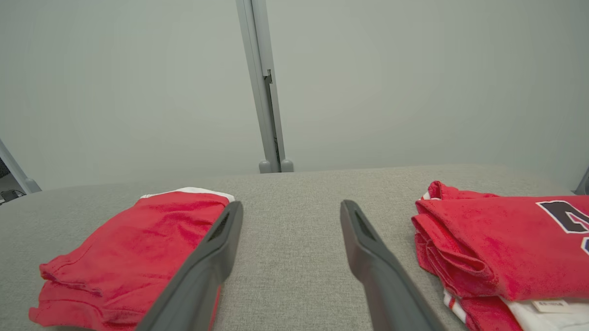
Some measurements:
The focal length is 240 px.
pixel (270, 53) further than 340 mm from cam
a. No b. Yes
b
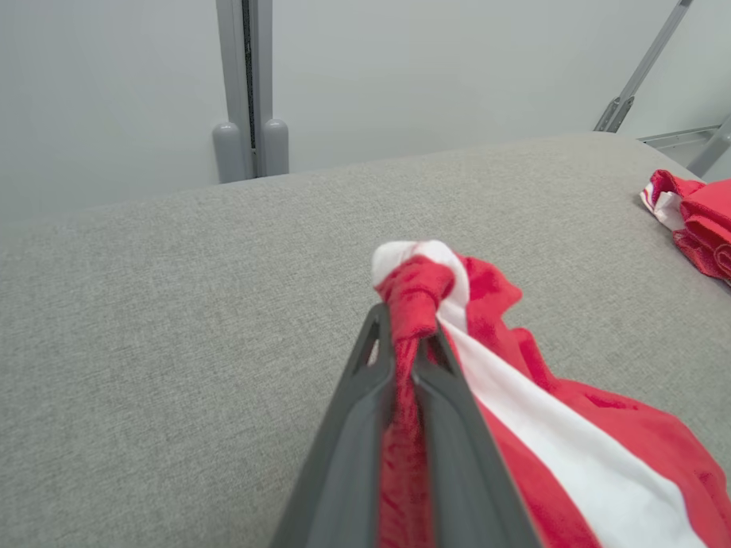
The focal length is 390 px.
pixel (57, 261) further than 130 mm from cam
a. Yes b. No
a
